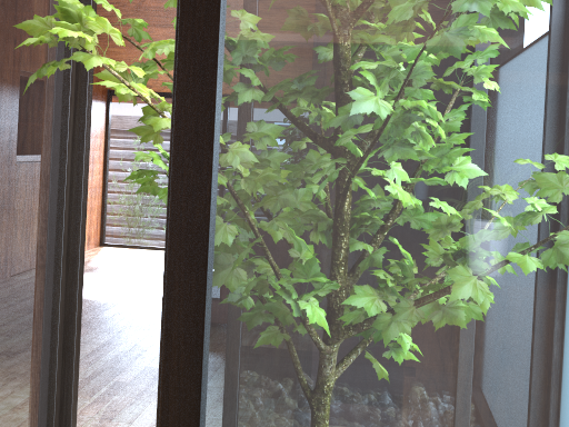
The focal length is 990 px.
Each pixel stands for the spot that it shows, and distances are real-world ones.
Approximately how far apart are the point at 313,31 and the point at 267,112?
10 cm

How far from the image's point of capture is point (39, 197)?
300cm

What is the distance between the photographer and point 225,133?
108 cm

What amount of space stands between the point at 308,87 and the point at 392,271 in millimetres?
218

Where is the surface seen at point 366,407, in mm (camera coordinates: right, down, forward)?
(87, 208, 1088)

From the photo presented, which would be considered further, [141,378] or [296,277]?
[141,378]

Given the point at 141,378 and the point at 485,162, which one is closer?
the point at 485,162

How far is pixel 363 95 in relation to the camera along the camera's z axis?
3.50ft

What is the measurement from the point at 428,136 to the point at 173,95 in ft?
0.95

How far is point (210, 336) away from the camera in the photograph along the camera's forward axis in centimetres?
110

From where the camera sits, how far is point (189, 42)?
3.49 feet

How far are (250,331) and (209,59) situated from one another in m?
0.30

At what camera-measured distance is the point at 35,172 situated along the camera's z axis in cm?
294

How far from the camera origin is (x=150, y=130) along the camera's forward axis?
1798 millimetres

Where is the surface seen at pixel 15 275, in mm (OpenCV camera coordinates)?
(-785, 181, 2831)

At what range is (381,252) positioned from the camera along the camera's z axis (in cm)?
108

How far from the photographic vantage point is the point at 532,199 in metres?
1.06

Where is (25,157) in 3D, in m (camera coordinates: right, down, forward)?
(-0.76, -0.16, 2.84)

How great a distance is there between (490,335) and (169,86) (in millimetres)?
1324

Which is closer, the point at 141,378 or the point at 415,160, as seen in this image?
the point at 415,160

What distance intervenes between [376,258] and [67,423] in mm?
2417
